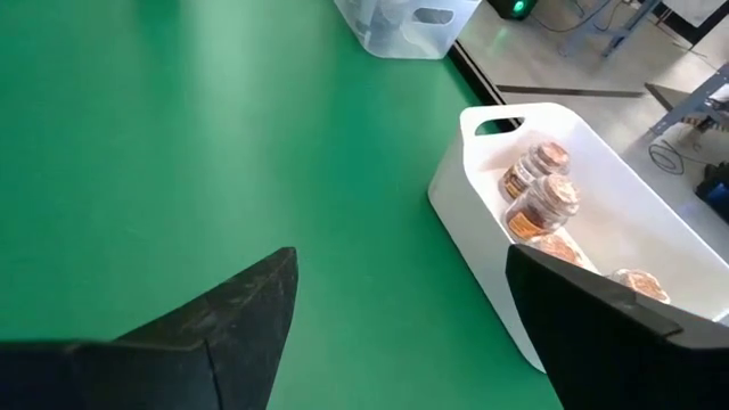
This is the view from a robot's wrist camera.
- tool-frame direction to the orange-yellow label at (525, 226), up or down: down
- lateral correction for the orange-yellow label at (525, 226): right
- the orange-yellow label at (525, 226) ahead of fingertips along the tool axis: 19.1 centimetres
